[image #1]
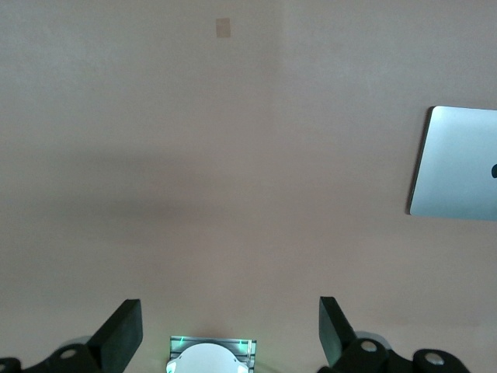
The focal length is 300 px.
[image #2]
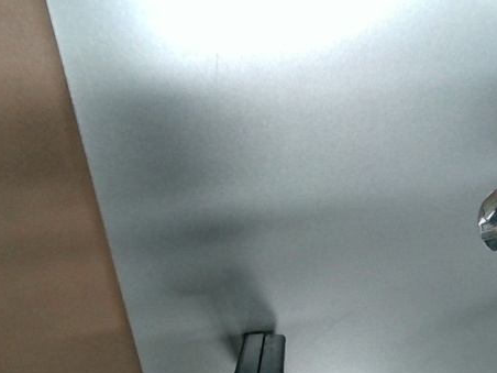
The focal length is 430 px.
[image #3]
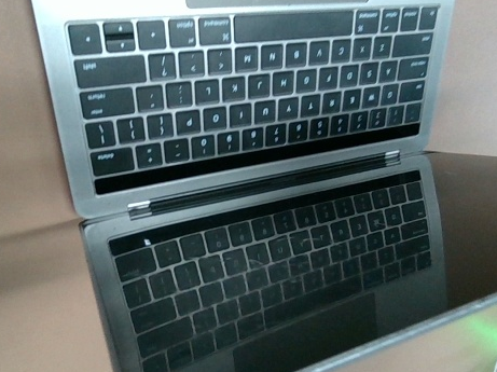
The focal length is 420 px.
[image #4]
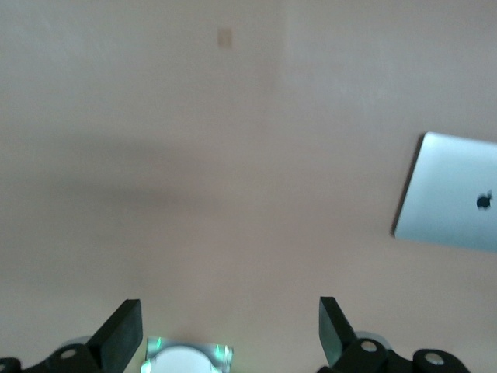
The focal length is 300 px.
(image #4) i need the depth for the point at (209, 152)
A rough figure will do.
Somewhere near 56 centimeters.
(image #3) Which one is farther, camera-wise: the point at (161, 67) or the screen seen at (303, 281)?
The point at (161, 67) is farther.
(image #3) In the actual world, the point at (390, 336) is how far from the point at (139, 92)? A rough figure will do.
approx 20 centimeters
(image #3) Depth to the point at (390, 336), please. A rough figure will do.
Roughly 13 centimeters from the viewpoint.
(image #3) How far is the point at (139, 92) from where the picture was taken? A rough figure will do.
I'd estimate 25 centimeters.
